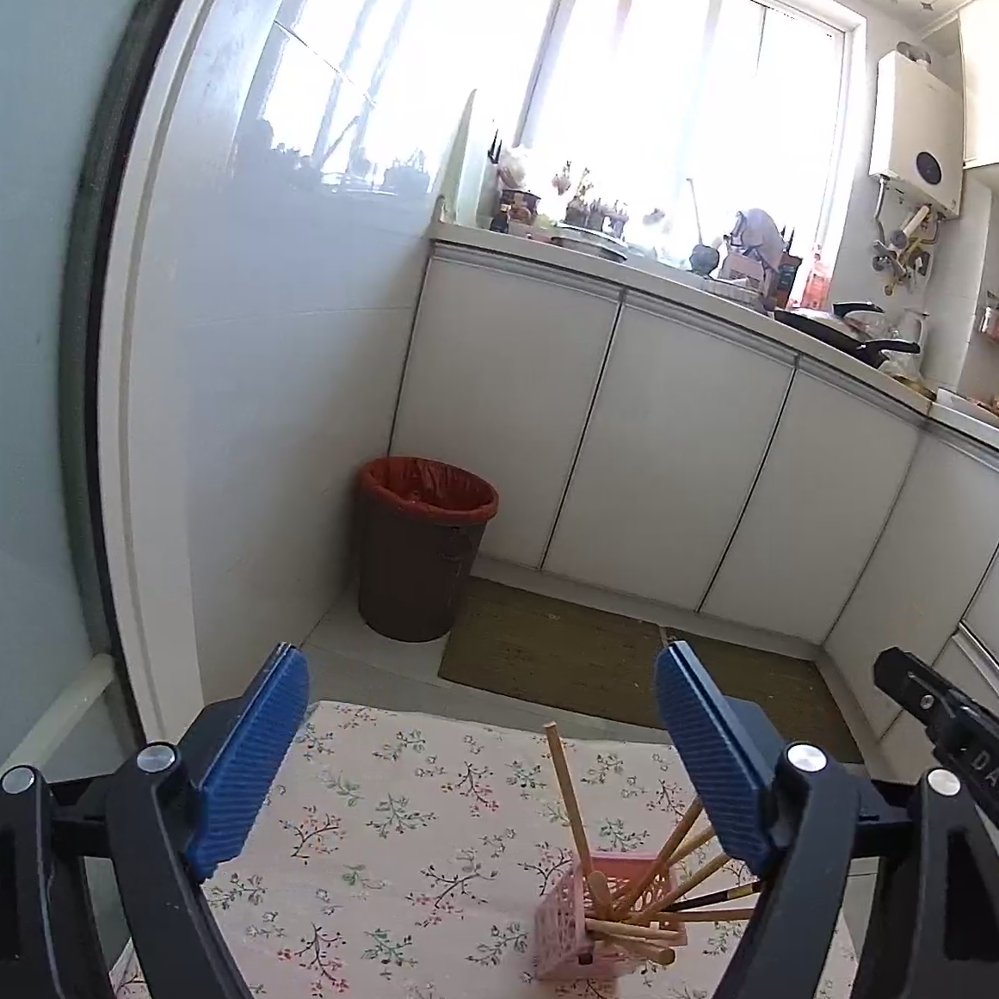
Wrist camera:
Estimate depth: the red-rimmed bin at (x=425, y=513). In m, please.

0.886

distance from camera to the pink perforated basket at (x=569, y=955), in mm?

253

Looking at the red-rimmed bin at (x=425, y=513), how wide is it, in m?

0.219

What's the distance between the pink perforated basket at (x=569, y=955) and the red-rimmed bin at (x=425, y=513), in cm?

71.2

